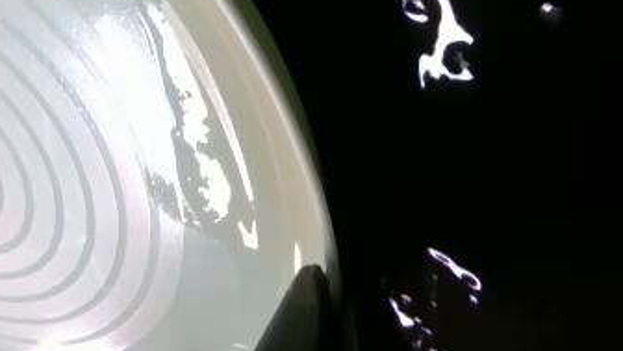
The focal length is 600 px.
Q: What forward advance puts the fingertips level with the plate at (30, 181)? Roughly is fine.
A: About 4 centimeters
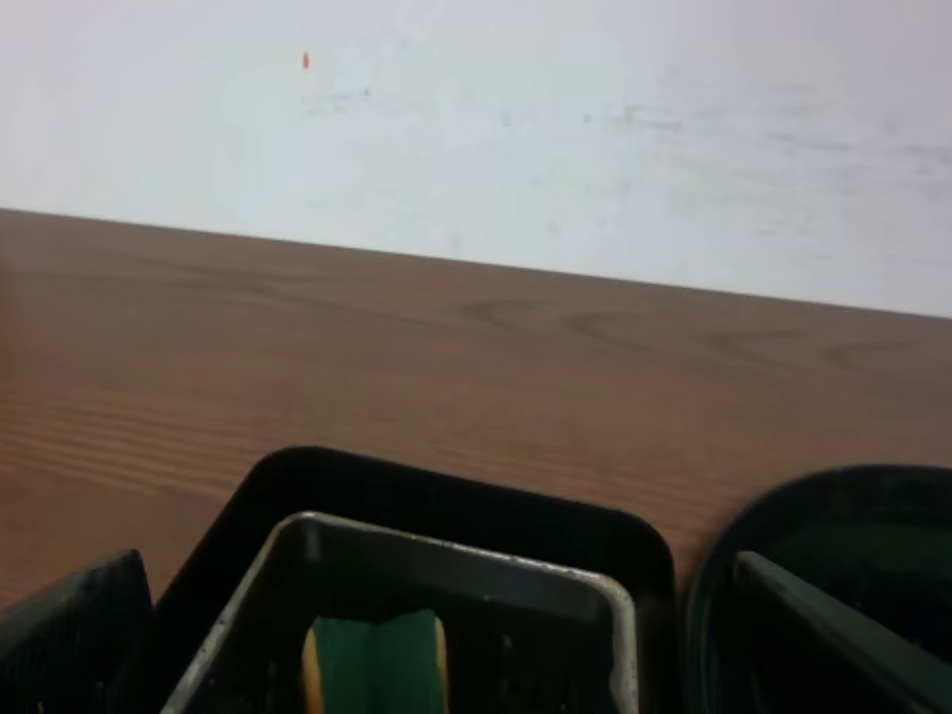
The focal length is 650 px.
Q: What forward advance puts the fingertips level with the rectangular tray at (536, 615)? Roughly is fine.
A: About 13 centimeters
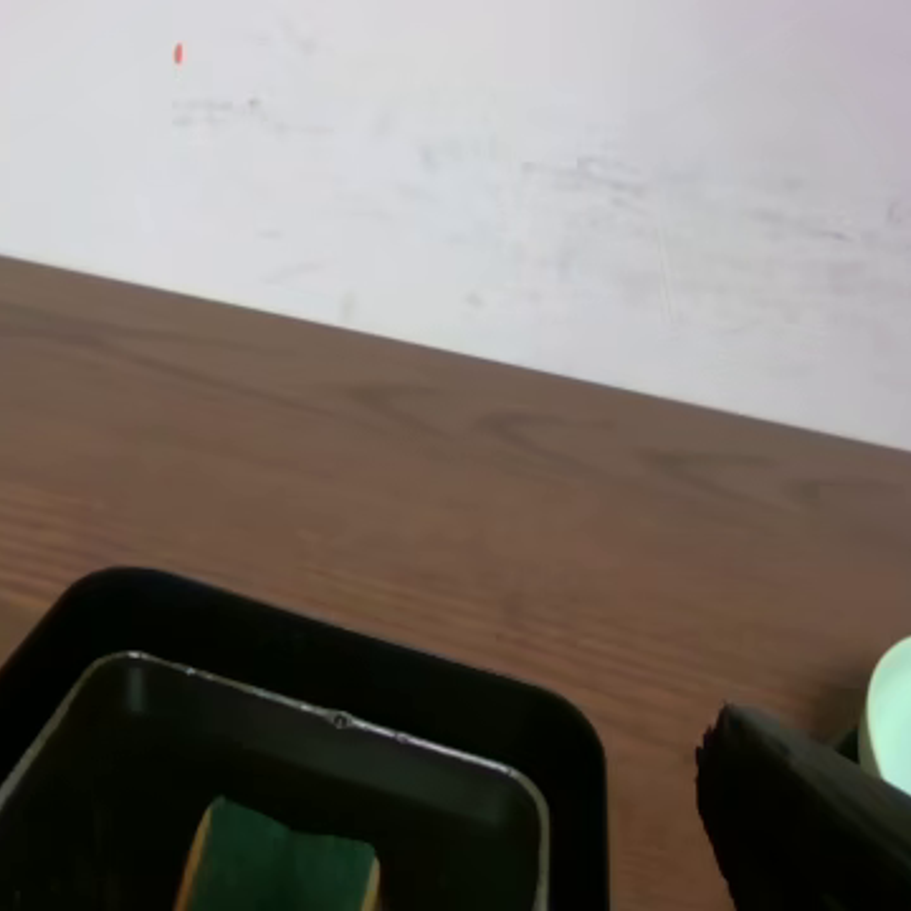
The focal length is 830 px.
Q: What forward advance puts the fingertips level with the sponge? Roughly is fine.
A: About 8 centimeters
